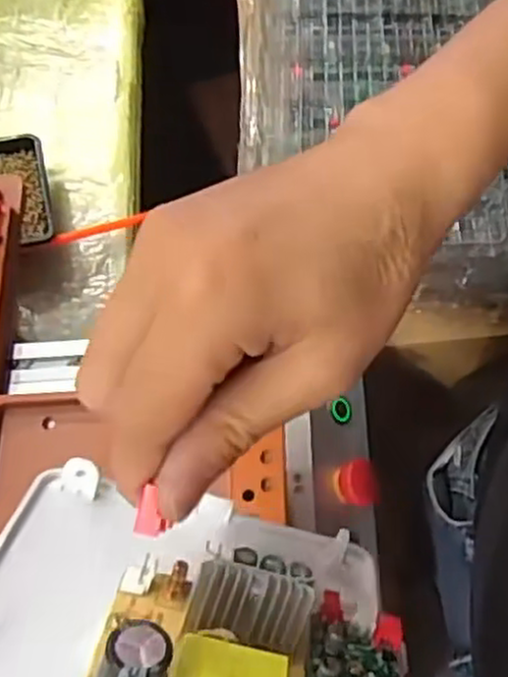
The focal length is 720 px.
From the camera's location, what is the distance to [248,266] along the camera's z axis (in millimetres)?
195

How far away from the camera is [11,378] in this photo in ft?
1.698

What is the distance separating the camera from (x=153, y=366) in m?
0.200

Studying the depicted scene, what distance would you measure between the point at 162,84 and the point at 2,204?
40.63 inches

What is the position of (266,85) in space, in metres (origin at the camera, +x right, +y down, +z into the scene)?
(0.011, -0.207, 0.567)

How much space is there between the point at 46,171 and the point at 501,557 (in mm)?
571

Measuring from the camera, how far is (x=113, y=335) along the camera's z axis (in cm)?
20.9

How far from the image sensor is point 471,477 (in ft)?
1.756

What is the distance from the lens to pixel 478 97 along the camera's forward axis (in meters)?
0.246

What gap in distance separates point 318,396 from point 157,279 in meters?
0.059

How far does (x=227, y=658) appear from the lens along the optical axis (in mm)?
196

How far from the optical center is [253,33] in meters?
0.558

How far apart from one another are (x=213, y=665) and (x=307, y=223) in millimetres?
118

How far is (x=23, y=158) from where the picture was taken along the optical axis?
69.2cm

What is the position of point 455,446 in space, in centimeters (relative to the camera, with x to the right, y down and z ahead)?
(16.8, 8.6, 59.3)

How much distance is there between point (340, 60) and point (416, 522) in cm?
94.6

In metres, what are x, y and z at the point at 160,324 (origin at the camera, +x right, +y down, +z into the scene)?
(-0.024, -0.005, 0.196)
